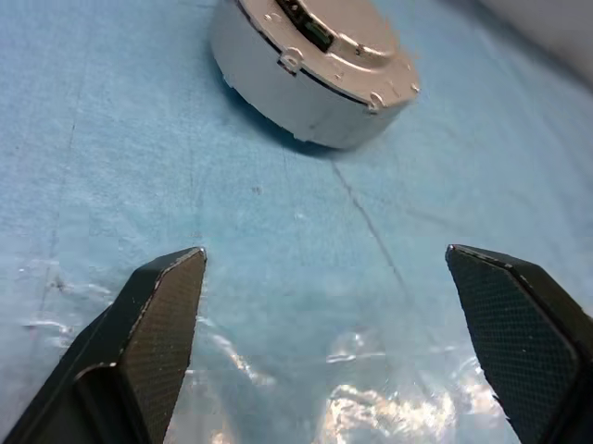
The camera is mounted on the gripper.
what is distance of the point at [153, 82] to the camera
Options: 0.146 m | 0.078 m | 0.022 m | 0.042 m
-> 0.146 m
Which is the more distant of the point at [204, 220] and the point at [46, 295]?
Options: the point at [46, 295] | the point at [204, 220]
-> the point at [204, 220]
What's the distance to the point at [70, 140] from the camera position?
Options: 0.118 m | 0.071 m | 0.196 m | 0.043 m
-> 0.118 m
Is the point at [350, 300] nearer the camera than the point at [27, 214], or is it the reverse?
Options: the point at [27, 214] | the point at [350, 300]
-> the point at [27, 214]
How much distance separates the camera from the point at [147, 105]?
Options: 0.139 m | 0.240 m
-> 0.139 m
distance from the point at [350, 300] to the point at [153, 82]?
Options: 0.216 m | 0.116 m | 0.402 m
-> 0.116 m
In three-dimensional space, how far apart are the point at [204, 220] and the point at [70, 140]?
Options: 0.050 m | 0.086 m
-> 0.050 m
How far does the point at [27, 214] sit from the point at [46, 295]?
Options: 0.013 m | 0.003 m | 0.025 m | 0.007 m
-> 0.025 m
